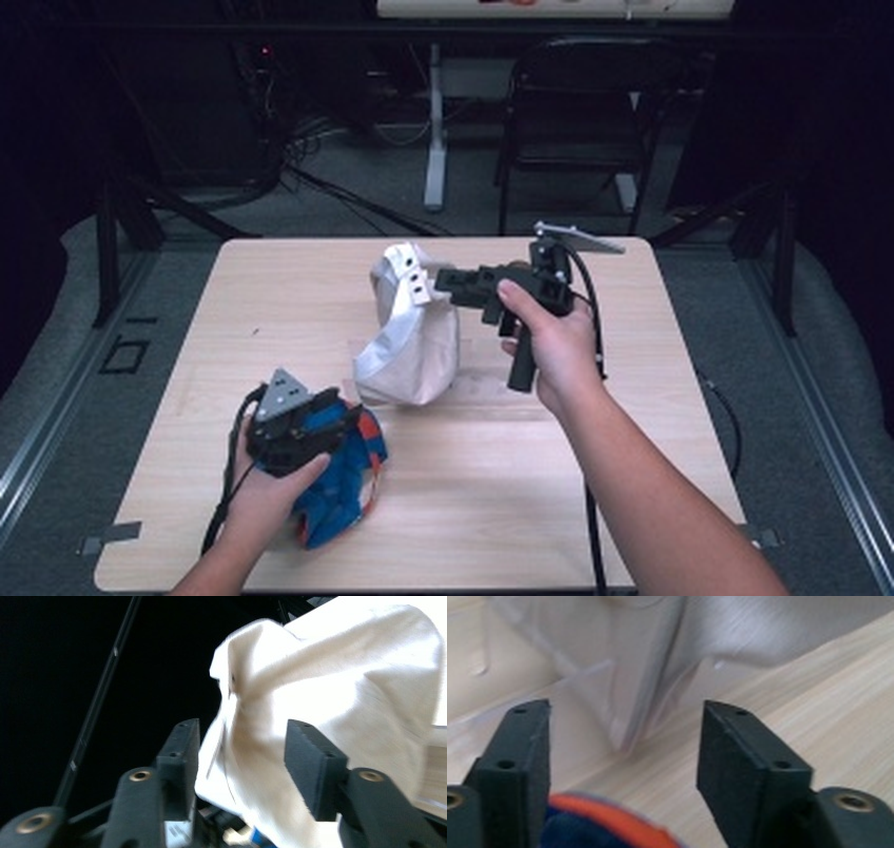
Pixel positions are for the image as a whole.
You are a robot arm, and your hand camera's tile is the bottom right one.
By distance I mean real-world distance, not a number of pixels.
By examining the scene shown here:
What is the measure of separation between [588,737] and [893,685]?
22.6 cm

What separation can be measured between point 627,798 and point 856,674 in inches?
7.92

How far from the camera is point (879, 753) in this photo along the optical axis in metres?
0.274

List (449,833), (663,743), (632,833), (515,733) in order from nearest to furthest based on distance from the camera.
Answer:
(449,833)
(515,733)
(632,833)
(663,743)

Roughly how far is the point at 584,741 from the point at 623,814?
0.069 m

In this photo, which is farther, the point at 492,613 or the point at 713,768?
the point at 492,613

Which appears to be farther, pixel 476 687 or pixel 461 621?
pixel 476 687

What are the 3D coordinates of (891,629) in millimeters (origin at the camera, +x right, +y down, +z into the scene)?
(174, -74, 371)

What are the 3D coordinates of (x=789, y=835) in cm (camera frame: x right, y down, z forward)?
(2.3, 2.3, 8.7)

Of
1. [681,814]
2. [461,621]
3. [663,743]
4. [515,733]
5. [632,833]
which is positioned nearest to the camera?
[515,733]

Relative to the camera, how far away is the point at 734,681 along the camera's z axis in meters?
0.290

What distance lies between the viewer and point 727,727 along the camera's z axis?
3.94 inches

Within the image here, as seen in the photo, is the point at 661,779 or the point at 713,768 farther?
the point at 661,779

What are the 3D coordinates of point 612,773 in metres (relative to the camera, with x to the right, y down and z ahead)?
(-0.032, 0.028, 0.222)

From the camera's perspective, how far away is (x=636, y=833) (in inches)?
5.81

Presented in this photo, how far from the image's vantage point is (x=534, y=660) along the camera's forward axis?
0.232m

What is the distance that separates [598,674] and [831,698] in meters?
0.182

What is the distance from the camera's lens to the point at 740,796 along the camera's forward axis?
9.2 centimetres

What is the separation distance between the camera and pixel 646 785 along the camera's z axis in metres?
0.222

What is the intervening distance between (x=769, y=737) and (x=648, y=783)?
5.30 inches

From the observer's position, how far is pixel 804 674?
1.024 ft

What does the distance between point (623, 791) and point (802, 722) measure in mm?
128

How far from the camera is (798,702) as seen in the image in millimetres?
290
